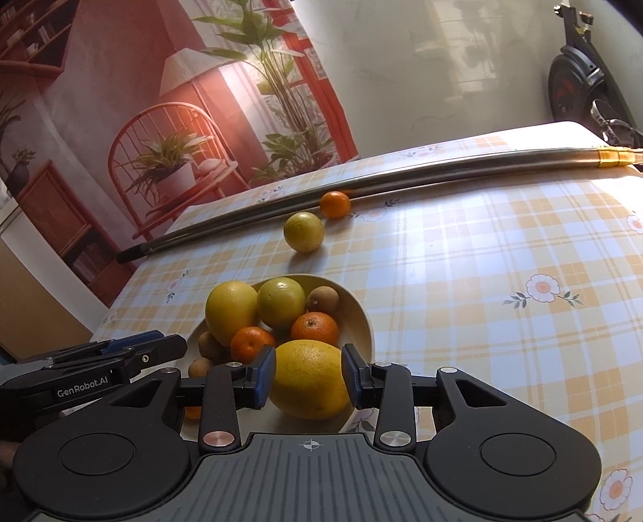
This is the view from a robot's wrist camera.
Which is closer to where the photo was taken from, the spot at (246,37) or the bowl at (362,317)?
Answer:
The bowl at (362,317), it seems.
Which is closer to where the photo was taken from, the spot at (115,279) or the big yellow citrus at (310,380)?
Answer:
The big yellow citrus at (310,380), it seems.
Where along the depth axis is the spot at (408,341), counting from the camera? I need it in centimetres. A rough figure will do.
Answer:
22 cm or so.
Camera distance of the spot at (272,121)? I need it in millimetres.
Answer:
Estimated at 994 mm.
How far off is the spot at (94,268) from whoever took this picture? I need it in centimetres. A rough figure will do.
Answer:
90 cm.
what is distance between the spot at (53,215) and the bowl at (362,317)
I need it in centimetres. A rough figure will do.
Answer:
Looks like 109 cm.
